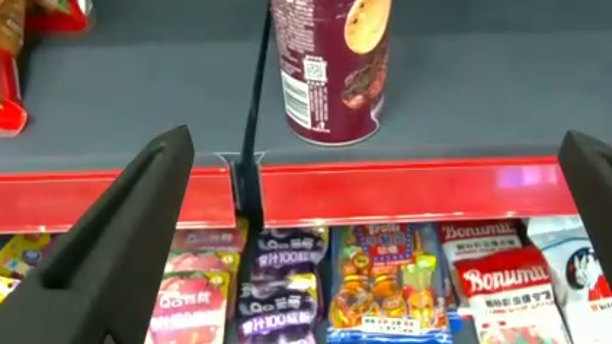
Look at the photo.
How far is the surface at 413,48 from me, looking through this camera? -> 14.7 in
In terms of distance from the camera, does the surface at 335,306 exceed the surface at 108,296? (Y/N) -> Y
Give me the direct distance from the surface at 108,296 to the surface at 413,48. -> 13.4 in
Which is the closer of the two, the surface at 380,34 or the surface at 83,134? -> the surface at 380,34
